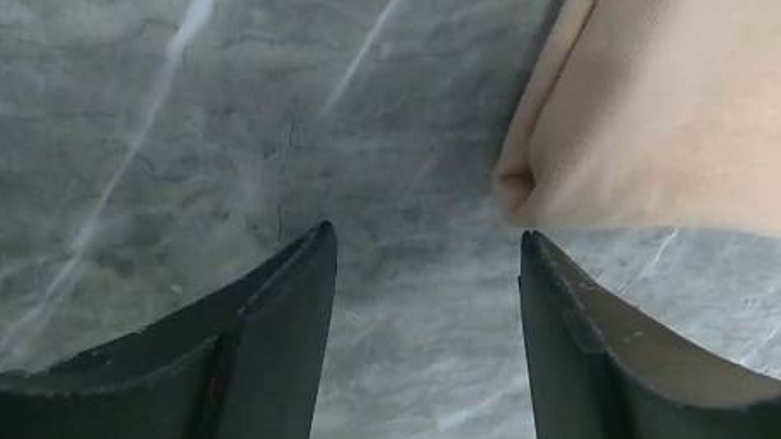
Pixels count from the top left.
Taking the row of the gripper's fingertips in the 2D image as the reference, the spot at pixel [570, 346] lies below it.
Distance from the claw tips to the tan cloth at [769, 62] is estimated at 9.1 centimeters.
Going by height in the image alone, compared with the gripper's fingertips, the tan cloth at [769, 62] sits higher.
